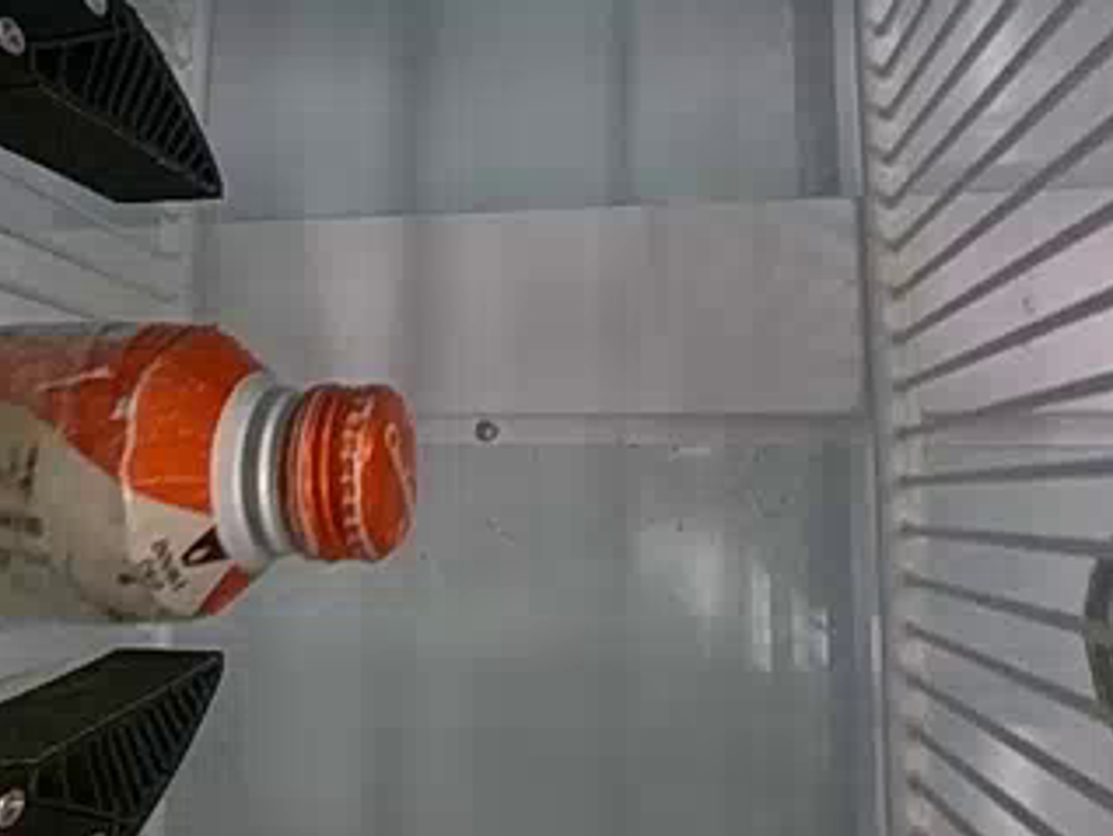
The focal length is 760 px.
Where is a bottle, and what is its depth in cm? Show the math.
Pixel: (61, 473)
Opposite edges: (138, 323), (138, 620)
Size in the image = 620 − 323 = 297 px
True size ≈ 5.9 cm
Distance from the camera = focal length × true size / size in the image = 760 × 5.9 / 297 = 15.1 cm
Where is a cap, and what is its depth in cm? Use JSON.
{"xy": [355, 473], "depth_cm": 14.5}
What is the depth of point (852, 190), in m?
0.309
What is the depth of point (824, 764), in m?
0.283
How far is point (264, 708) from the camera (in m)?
0.317
